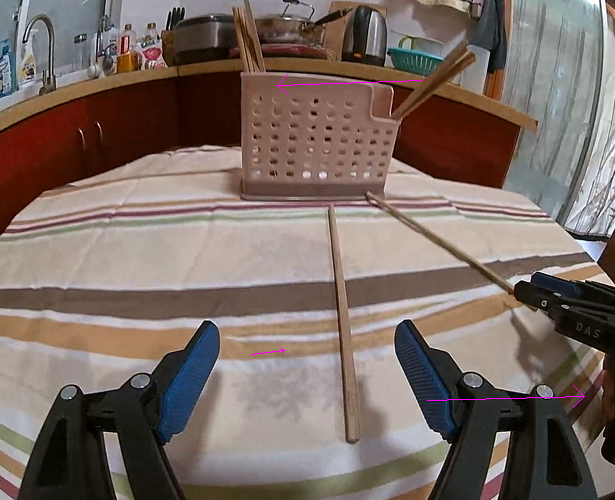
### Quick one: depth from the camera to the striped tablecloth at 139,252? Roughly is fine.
The z-distance from the camera to the striped tablecloth at 139,252 is 23 centimeters.

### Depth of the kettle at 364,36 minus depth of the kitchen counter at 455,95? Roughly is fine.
The extra depth of the kettle at 364,36 over the kitchen counter at 455,95 is 11 centimeters.

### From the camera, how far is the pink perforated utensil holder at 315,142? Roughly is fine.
Looking through the camera, the pink perforated utensil holder at 315,142 is about 29 centimeters away.

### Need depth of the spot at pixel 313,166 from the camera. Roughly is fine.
Measured from the camera, the spot at pixel 313,166 is 31 centimeters away.

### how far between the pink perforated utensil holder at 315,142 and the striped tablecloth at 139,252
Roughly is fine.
The 3D distance between the pink perforated utensil holder at 315,142 and the striped tablecloth at 139,252 comes to 22 centimeters.

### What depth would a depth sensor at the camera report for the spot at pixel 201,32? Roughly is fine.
The estimated depth of the spot at pixel 201,32 from the camera is 76 centimeters.

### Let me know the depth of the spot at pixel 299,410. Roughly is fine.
The camera is separated from the spot at pixel 299,410 by 13 centimeters.

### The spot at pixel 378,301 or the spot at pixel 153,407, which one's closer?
Comparing the spot at pixel 153,407 with the spot at pixel 378,301, the nearer to the camera is the spot at pixel 153,407.

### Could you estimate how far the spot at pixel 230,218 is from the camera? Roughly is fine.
The picture puts the spot at pixel 230,218 at a depth of 28 centimeters.

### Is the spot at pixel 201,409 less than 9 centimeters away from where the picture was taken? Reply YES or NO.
NO

